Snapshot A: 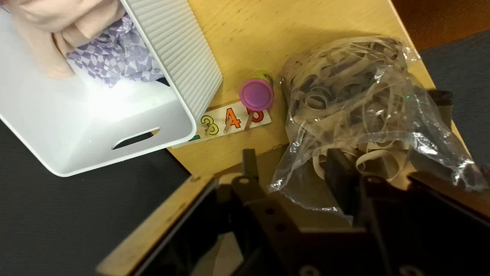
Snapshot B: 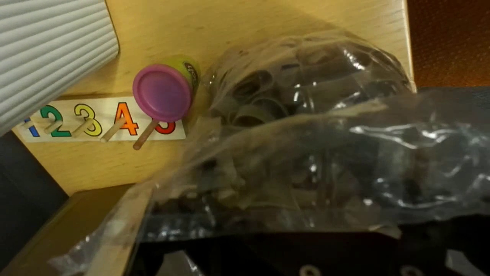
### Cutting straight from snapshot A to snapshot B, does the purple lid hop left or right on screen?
Left.

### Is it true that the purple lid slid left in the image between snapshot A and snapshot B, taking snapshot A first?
Yes.

